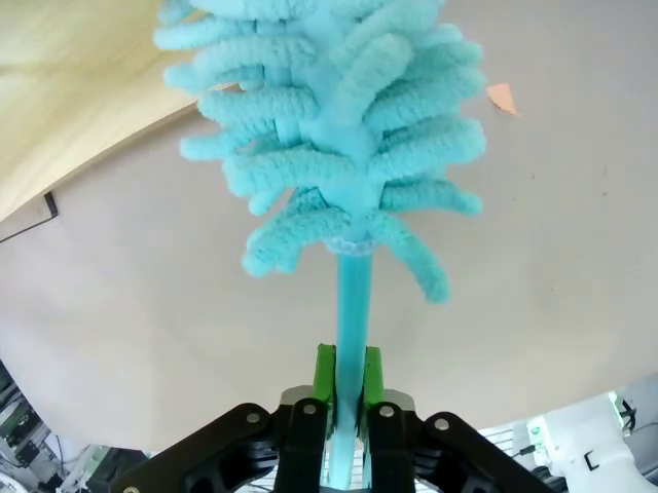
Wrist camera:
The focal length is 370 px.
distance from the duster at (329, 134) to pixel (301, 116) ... 0.9 centimetres.
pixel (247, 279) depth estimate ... 34.9 centimetres.
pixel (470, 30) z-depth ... 23.8 centimetres.
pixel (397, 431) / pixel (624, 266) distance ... 34.5 centimetres.
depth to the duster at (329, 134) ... 10.1 centimetres.
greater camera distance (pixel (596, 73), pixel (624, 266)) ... Pixel (624, 266).
